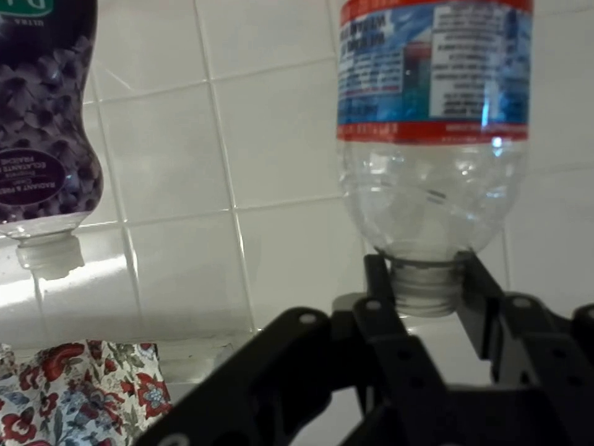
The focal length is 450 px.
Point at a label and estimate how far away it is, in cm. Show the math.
Location: (434, 54)
Endpoints: (340, 72), (529, 72)
Apparent size = 529 - 340 = 189 px
Physical size: about 5.8 cm
Depth = focal length * physical size / apparent size = 450 * 5.8 / 189 = 13.8 cm
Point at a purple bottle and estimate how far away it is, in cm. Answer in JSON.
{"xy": [17, 47], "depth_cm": 22.3}
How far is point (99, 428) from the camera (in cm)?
41.3
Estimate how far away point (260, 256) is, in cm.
38.8
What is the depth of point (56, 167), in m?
0.232
